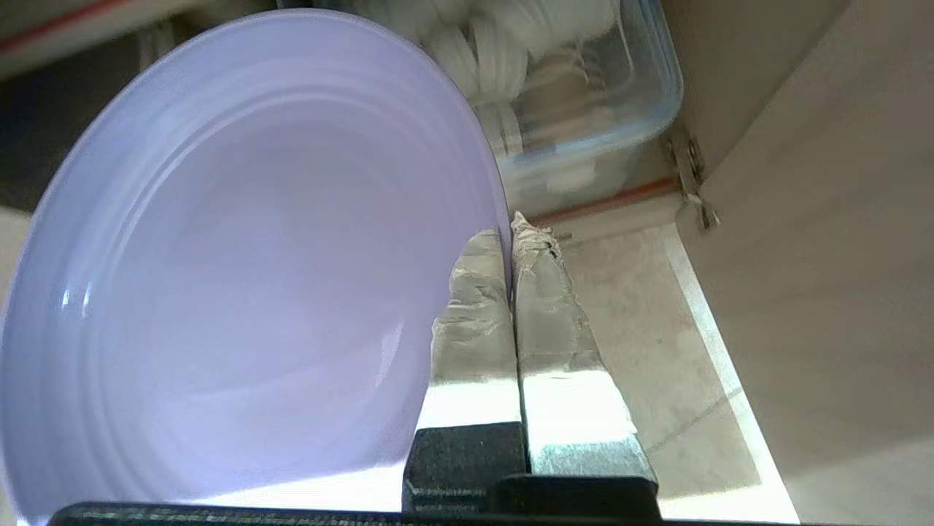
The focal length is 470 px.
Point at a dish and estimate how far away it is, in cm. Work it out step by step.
Position in the image: (241, 270)
Edges: (201, 34), (278, 483)
Size in pixels = sqrt((278 - 201)**2 + (483 - 34)**2) = 456 px
Actual size ~ 16.2 cm
Distance = focal length * actual size / size in pixels = 470 * 16.2 / 456 = 16.7 cm
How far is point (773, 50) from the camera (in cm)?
28.0
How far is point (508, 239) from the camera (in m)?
0.120
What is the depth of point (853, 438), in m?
0.342
